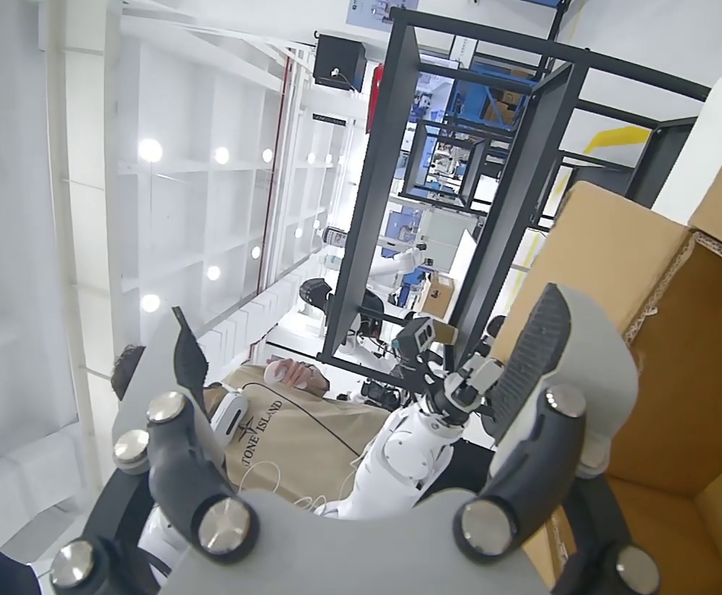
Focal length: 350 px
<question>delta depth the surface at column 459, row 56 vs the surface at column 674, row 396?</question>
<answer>205.0 centimetres</answer>
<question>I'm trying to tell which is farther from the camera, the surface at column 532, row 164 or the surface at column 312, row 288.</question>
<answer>The surface at column 312, row 288</answer>
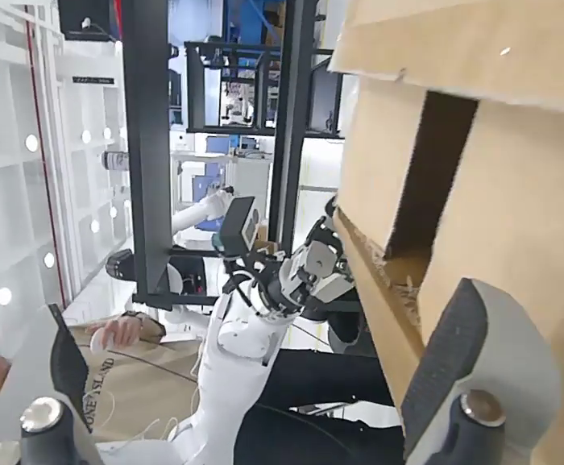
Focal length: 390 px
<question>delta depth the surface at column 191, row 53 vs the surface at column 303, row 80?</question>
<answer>75.3 centimetres</answer>
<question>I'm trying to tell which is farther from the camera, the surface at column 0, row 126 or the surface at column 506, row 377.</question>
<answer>The surface at column 0, row 126</answer>
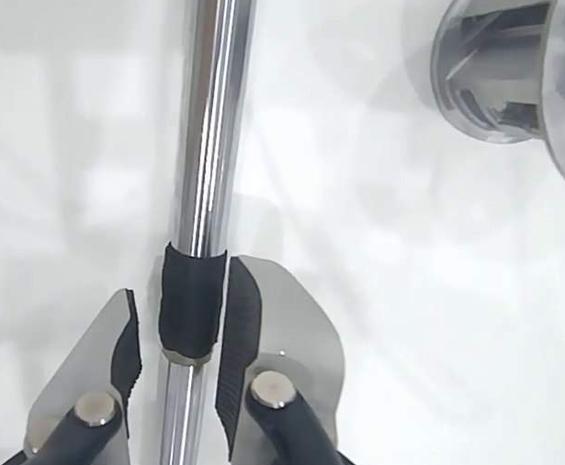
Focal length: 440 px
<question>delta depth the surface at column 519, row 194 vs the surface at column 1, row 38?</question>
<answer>3.7 centimetres</answer>
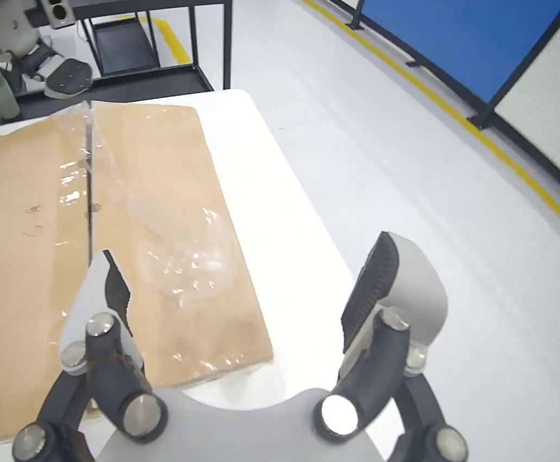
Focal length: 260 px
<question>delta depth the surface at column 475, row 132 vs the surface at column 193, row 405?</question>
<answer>178.1 centimetres</answer>
